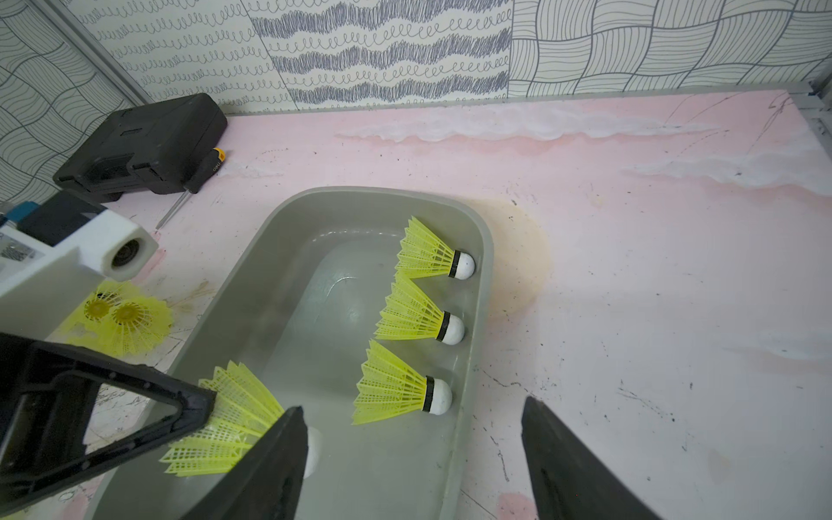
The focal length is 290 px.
Operator: Identify whether the near-end shuttlecock at (426, 257) is left or right of the gripper in the image. Reply in plain English.
Robot: It's right for the near-end shuttlecock at (426, 257).
Operator: Is the neon-yellow shuttlecock at (134, 327) within a radius of 1000 millimetres around the gripper fingertips?
Robot: Yes.
Operator: Is the gripper going to be short of the near-end shuttlecock at (426, 257) even after moving 430 millimetres in the direction it points?
Robot: No.
